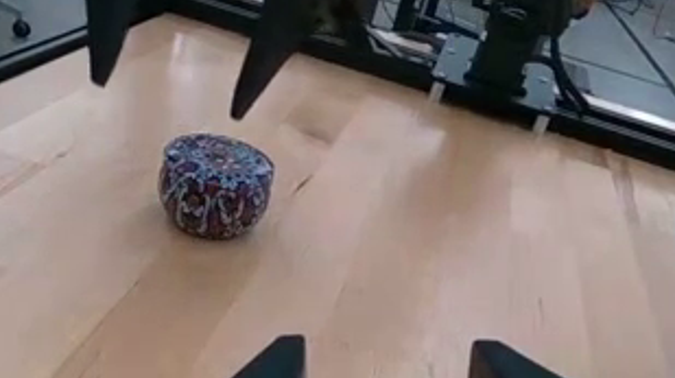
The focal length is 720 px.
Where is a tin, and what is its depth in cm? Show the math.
Pixel: (217, 184)
Edge pixels: (161, 178), (268, 196)
Span in pixels = √((268 - 161)² + (196 - 178)²) = 109 px
Actual span ≈ 5.8 cm
Depth = focal length · actual span / span in pixels = 720 · 5.8 / 109 = 38.3 cm
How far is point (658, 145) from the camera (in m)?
0.696
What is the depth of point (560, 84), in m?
0.719
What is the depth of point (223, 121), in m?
0.534
